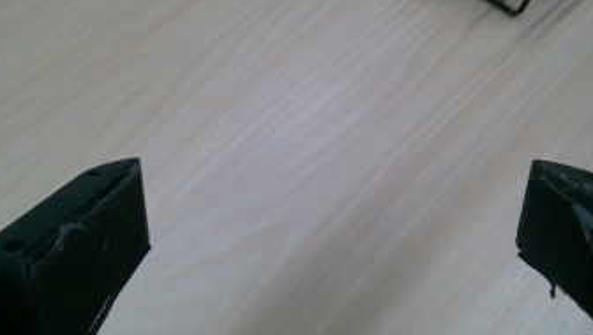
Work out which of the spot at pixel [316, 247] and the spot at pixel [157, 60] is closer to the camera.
spot at pixel [316, 247]
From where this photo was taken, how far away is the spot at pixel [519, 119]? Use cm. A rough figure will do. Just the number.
23
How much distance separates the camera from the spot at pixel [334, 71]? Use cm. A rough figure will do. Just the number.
25
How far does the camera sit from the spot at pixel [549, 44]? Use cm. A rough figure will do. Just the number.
25
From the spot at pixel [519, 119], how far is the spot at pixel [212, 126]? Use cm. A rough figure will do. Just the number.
19
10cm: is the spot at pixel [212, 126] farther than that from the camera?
yes
